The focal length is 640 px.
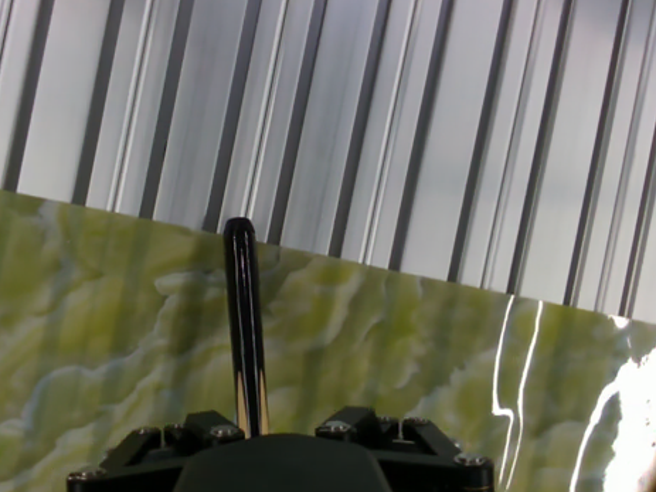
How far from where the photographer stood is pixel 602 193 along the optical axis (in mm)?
441

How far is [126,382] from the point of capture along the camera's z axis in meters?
0.38

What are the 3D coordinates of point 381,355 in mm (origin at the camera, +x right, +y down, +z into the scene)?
(34, 70, 412)

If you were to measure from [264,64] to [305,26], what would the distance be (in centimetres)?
3.6

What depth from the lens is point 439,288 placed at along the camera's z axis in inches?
16.48

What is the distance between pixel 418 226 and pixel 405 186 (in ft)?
0.09

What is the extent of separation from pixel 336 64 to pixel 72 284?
0.21 meters

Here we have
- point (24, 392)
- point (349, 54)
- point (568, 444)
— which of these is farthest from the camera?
point (568, 444)

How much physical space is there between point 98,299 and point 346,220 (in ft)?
0.53

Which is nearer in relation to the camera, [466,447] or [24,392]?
[24,392]

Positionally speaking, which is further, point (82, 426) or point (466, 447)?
point (466, 447)

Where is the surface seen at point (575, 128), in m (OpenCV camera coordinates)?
(0.163, -0.077, 0.437)

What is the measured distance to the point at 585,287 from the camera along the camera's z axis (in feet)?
1.44

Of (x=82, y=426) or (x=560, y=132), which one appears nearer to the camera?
(x=82, y=426)

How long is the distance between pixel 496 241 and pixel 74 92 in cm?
28.1

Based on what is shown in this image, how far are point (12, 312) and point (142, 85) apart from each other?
0.516ft

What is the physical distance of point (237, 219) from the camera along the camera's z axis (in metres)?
0.38

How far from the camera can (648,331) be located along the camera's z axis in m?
0.45

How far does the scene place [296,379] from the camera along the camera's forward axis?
0.40 meters

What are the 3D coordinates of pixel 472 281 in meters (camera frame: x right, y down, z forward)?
(0.094, 0.023, 0.424)

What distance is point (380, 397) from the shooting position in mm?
412

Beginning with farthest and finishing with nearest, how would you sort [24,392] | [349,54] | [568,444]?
[568,444] → [349,54] → [24,392]

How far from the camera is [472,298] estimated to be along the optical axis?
0.42m
